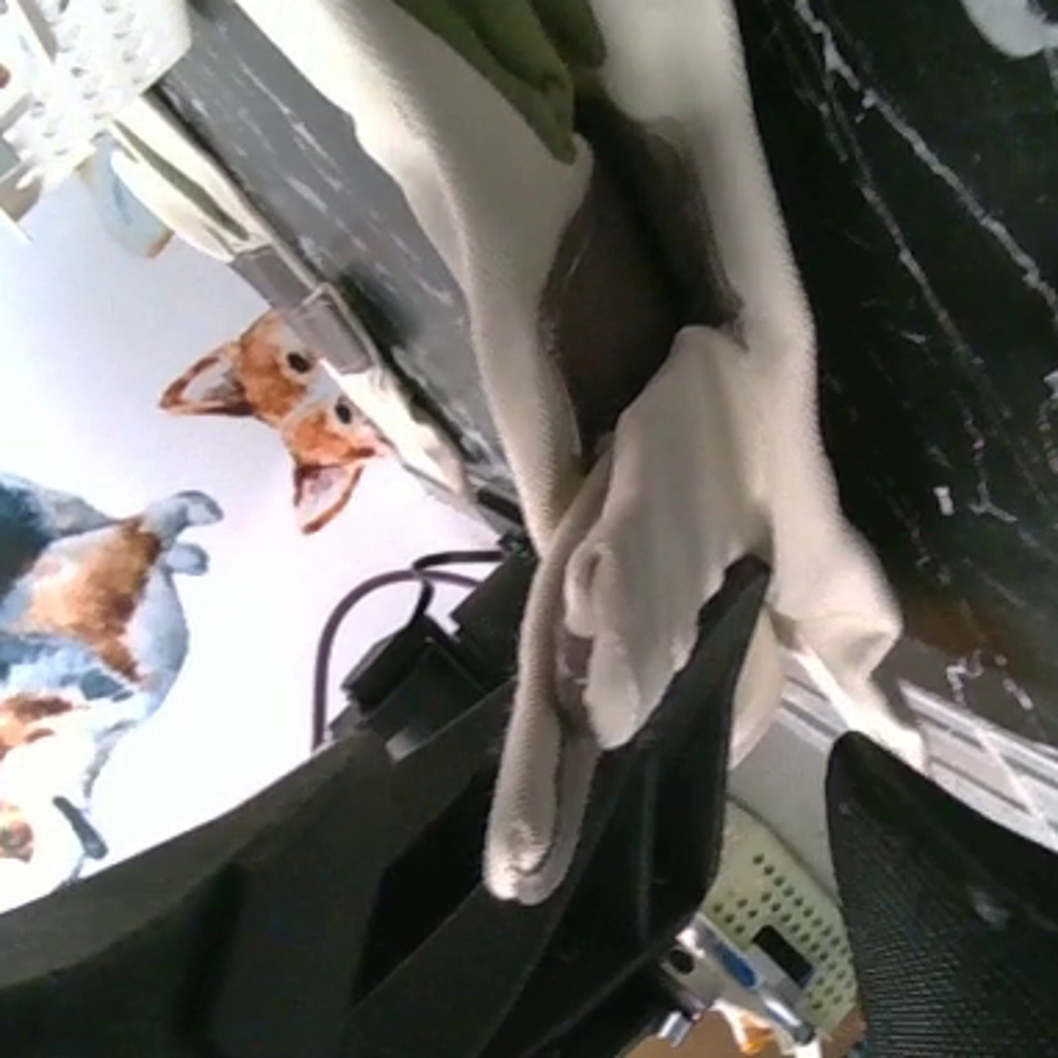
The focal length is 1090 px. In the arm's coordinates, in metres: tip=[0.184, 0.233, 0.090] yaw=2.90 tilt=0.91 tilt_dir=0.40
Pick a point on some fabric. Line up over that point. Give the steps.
Fabric: at (715, 472)
Going straight down, the gripper lands at: (621, 741)
Offset right in the image ≈ -0.022 m (measured in the arm's xy plane; from this camera angle, the point appears right of the landing spot)
Offset up in the image ≈ -0.013 m (measured in the arm's xy plane; from this camera angle, the point appears above the landing spot)
Image right, in the arm's axes = (cos(yaw), sin(yaw)) = (cos(2.90), sin(2.90)) = (-0.971, 0.239)
Image up, in the arm's axes = (-sin(yaw), cos(yaw)) = (-0.239, -0.971)
Move = offset right * image right + offset up * image up = -0.022 * (-0.971, 0.239) + (-0.013) * (-0.239, -0.971) = (0.024, 0.007) m
Goal = tip + move = (0.184, 0.233) + (0.024, 0.007) = (0.208, 0.240) m
Distance to move = sqrt(0.024^2 + 0.007^2) = 0.025 m
Lined up to begin with (within 0.02 m)? 0.025 >= 0.02, so no
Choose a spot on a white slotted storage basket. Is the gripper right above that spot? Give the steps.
White slotted storage basket: at (56, 29)
Going straight down, the gripper lands at: (621, 741)
Offset right in the image ≈ -0.227 m
Offset up in the image ≈ -0.077 m (measured in the arm's xy plane; from this camera angle, the point appears above the landing spot)
Image right, in the arm's axes = (cos(yaw), sin(yaw)) = (cos(2.90), sin(2.90)) = (-0.971, 0.239)
Image up, in the arm's axes = (-sin(yaw), cos(yaw)) = (-0.239, -0.971)
Move = offset right * image right + offset up * image up = -0.227 * (-0.971, 0.239) + (-0.077) * (-0.239, -0.971) = (0.239, 0.021) m
Goal = tip + move = (0.184, 0.233) + (0.239, 0.021) = (0.423, 0.254) m
Distance to move = sqrt(0.239^2 + 0.021^2) = 0.240 m
Lined up (within 0.02 m)? 0.240 >= 0.02, so no
